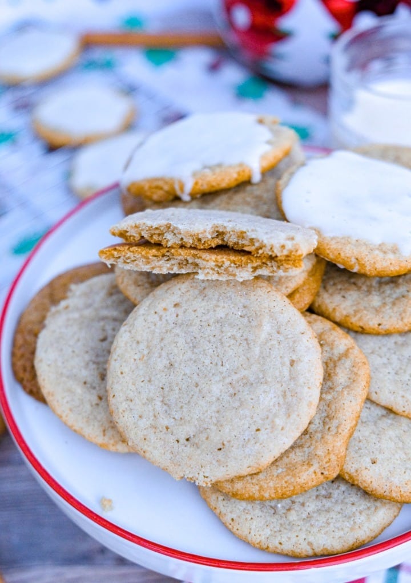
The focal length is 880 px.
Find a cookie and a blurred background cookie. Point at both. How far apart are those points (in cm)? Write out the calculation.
Cookie: pixel (207, 244), depth ~ 31.4 cm
Blurred background cookie: pixel (82, 114), depth ~ 59.5 cm
Gap in the image plane ~ 13.2 cm
Depth gap = 59.5 - 31.4 = 28.1 cm
Distance = sqrt(gap in the image plane**2 + depth gap**2) = sqrt(13.2**2 + 28.1**2) = 31.0 cm
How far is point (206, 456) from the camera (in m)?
0.30
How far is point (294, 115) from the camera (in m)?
0.59
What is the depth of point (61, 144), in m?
0.58
